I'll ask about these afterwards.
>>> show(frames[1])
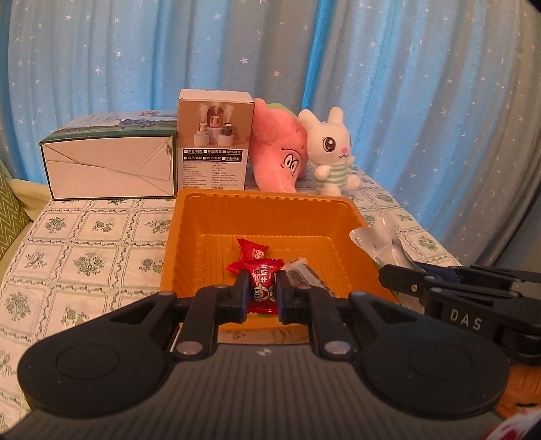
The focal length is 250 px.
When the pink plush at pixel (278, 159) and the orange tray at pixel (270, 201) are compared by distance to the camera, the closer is the orange tray.
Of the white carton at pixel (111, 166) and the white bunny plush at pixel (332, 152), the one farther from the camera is the white bunny plush.
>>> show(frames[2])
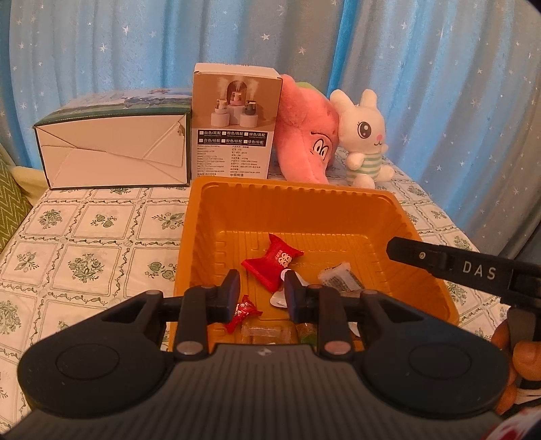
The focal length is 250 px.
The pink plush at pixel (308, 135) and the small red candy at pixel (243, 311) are 12.2 in apart.
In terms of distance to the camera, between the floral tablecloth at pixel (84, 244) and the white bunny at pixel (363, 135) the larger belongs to the white bunny.
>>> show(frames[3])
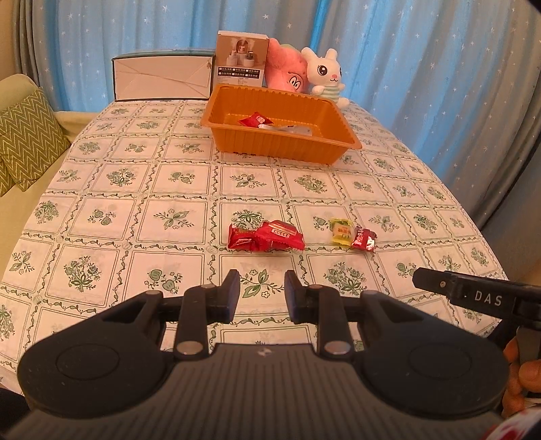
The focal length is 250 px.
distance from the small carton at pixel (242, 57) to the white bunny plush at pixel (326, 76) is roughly 9.1 in
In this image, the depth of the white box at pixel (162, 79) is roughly 21.6 in.
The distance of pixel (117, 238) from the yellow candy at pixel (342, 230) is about 11.2 in.
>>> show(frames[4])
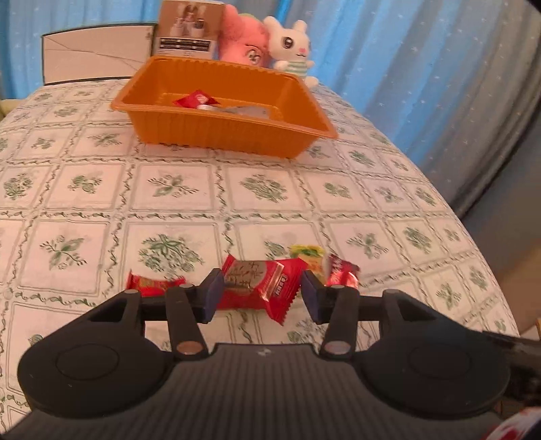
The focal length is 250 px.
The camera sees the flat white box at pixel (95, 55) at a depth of 14.2 in.
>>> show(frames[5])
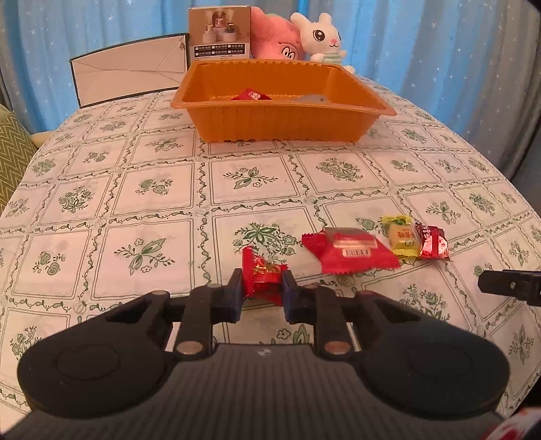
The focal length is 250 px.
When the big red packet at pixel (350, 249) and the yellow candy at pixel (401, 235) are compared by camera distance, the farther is the yellow candy.
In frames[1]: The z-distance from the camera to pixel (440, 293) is 4.4 in.
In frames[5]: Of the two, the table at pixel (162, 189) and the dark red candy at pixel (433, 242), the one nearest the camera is the dark red candy.
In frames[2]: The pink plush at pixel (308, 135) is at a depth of 16.4 in.
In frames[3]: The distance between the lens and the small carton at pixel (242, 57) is 22.2 in.
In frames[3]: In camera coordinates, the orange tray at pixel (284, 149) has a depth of 16.7 in.
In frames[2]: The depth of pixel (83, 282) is 9.0 in.
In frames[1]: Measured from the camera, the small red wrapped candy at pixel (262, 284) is 5.4 in away.
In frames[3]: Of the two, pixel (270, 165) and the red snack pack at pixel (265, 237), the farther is pixel (270, 165).
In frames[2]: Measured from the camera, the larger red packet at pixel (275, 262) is 10.6 in away.
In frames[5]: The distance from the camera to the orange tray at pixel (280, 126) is 11.5 in.
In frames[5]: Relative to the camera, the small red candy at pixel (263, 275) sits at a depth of 5.5 in.
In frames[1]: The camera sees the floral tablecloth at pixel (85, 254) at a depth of 11.9 in.
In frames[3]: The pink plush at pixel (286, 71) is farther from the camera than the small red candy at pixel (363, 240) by 12.0 in.
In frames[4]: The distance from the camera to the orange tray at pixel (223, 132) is 11.1 in.
